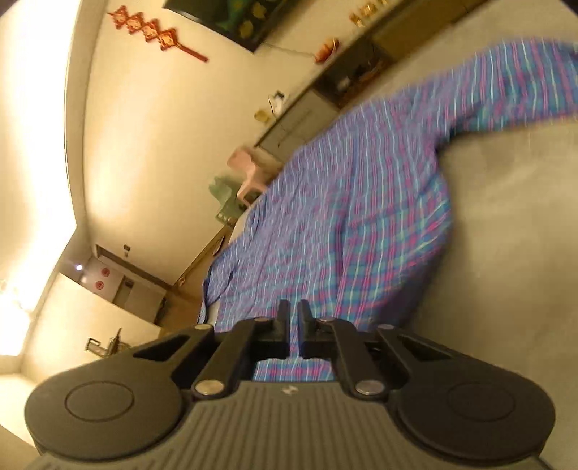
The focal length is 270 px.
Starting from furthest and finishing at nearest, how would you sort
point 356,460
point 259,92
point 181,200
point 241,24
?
point 181,200, point 259,92, point 241,24, point 356,460

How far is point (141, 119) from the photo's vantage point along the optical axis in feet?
7.111

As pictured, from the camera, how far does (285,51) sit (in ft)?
5.172

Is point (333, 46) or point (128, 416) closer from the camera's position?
point (128, 416)

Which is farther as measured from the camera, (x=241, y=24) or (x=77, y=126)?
(x=77, y=126)

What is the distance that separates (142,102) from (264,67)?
1270mm

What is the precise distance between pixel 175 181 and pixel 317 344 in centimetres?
320.1

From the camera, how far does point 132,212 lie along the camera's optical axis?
3.465 metres

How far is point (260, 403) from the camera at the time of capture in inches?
2.13

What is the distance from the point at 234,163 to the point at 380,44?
1778 millimetres

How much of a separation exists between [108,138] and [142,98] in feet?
2.689

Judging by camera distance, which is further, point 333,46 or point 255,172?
point 255,172

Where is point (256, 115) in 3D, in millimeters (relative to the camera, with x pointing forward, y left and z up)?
(2050, 311, 1128)

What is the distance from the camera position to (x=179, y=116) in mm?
2131

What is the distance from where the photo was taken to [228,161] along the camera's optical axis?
2.517 metres

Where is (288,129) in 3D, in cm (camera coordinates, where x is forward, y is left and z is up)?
(179.7, 3.8, 86.8)

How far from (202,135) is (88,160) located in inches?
74.90

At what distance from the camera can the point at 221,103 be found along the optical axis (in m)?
2.012

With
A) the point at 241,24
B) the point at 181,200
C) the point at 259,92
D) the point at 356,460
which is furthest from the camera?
the point at 181,200

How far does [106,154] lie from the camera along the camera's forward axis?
2574 mm

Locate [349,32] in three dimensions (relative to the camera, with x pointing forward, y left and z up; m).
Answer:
(1.369, -0.380, 1.486)

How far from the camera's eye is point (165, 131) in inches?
89.81

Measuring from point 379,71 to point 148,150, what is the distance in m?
2.410
